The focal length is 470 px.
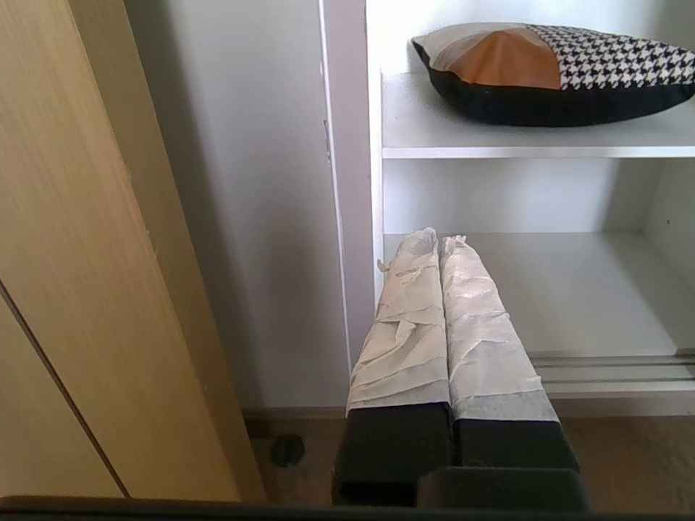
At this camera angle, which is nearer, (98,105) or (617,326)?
(98,105)

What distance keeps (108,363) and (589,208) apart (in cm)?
117.8

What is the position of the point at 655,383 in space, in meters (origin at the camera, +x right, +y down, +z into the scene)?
(0.573, 0.230, 0.826)

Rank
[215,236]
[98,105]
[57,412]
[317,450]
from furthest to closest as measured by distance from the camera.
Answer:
[317,450] > [215,236] > [57,412] > [98,105]

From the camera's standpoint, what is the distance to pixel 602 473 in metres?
0.782

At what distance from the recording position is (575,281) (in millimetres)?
1079

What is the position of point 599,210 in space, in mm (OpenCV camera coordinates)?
(668, -133, 1198)

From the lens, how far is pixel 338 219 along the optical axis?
2.059ft

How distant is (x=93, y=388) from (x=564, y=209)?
3.750 feet

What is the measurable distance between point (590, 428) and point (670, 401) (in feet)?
0.526

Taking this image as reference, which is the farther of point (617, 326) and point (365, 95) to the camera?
point (617, 326)

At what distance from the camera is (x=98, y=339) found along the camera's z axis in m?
0.367

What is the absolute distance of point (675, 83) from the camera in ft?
2.151

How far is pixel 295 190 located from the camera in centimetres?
59.5

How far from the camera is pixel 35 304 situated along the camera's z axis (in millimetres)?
359

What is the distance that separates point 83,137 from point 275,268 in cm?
39.9

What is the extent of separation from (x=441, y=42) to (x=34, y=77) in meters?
0.797

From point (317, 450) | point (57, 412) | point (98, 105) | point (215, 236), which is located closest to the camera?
point (98, 105)

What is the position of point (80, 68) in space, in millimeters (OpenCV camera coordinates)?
(-130, -95, 246)

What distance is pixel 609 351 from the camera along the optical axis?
35.46 inches

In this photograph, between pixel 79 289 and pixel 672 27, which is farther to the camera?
pixel 672 27

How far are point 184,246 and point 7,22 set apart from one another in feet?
0.492

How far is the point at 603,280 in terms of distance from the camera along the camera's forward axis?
1.071 meters
